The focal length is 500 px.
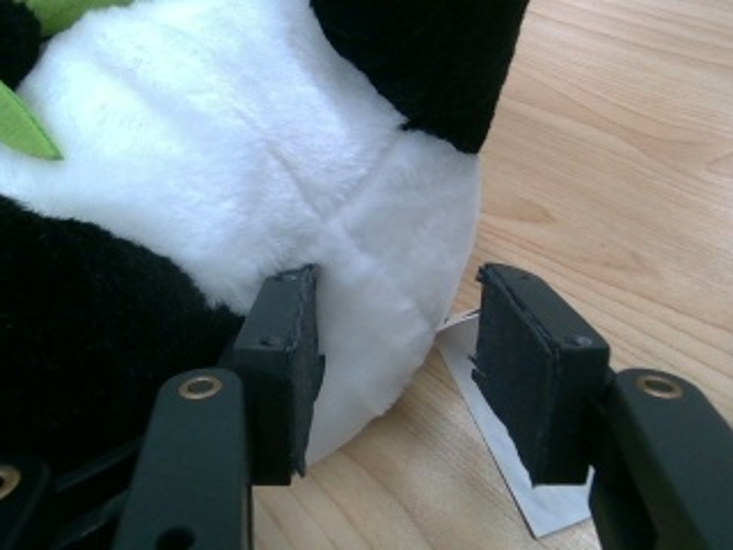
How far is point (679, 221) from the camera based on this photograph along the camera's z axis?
17.5 cm

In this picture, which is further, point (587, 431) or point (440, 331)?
point (440, 331)

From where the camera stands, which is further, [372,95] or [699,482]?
[372,95]

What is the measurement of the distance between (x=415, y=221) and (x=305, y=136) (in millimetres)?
32

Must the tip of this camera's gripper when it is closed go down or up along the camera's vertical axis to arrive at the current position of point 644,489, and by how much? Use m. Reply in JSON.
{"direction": "down", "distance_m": 0.018}

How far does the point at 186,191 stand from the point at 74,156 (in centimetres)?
2.1

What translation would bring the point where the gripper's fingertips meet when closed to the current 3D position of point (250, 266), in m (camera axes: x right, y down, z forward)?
(-0.029, -0.008, -0.018)

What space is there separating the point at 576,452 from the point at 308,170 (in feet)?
0.23

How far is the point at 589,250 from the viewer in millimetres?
174

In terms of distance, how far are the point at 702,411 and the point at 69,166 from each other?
4.19 inches

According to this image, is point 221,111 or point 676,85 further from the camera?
point 676,85

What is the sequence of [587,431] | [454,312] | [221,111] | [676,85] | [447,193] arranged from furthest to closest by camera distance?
[676,85] > [454,312] > [447,193] > [221,111] > [587,431]

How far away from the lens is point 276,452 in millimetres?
71

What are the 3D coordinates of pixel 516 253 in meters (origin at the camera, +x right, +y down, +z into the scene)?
(0.053, -0.008, 0.179)

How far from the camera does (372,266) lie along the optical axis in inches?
4.37

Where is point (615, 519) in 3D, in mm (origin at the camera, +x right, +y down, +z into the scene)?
(33, 32, 66)

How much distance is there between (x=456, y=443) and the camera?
14.6 cm

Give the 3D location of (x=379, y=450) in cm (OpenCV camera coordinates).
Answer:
(0.4, 5.2, 14.8)

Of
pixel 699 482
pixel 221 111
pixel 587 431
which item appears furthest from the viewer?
pixel 221 111

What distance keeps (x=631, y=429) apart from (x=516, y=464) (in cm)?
8.6

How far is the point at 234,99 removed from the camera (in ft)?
0.31

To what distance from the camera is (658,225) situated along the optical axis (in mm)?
176

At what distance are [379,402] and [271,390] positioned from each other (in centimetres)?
6.7

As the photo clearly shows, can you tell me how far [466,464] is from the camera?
14.2 cm

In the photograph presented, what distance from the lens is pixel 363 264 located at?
11.0 centimetres

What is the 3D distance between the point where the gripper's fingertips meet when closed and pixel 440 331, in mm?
58

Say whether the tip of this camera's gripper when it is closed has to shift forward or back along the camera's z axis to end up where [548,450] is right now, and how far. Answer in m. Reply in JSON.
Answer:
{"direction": "back", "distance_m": 0.038}
